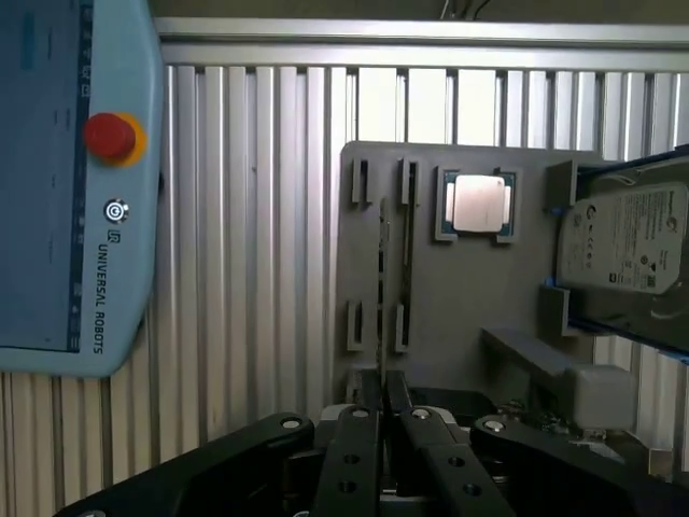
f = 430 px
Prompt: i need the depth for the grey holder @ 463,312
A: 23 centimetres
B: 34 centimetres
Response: B: 34 centimetres

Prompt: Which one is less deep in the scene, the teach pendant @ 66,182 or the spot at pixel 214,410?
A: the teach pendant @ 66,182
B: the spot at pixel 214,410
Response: A: the teach pendant @ 66,182

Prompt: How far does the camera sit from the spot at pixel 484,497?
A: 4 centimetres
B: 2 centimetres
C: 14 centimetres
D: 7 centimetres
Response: D: 7 centimetres

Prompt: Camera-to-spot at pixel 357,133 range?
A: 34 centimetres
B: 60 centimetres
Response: A: 34 centimetres

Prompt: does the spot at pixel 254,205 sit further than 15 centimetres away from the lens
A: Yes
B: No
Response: A: Yes

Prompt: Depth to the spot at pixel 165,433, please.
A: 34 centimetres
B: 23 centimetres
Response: A: 34 centimetres

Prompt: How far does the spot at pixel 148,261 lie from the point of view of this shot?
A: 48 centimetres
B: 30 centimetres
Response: B: 30 centimetres

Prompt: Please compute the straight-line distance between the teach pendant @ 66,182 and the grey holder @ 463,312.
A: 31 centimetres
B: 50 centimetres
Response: A: 31 centimetres

